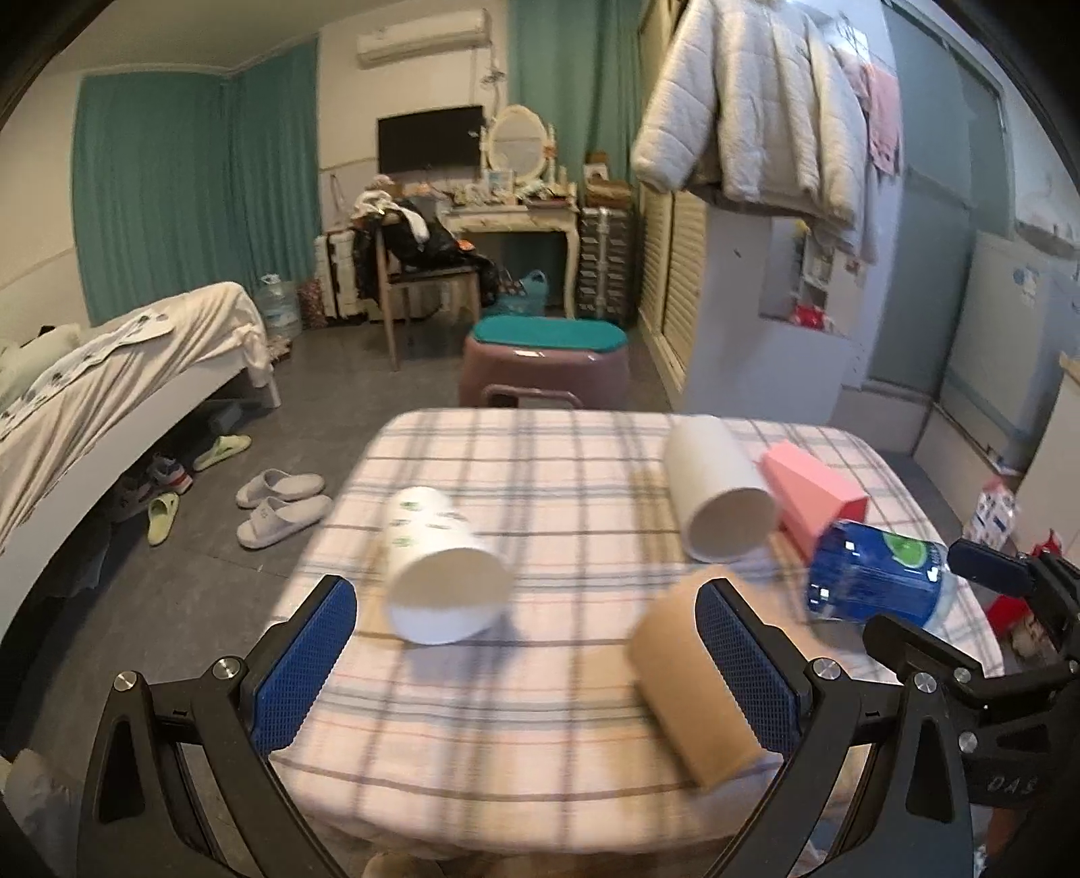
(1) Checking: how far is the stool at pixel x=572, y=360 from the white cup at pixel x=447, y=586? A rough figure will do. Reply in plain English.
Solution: Around 59 centimetres, point to point.
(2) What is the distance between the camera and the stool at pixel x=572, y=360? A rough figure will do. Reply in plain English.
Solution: The depth is 73 centimetres.
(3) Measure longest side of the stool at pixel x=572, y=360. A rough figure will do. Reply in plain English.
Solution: I'd say 32 centimetres.
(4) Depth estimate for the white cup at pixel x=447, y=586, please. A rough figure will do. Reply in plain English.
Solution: It's 21 centimetres away.
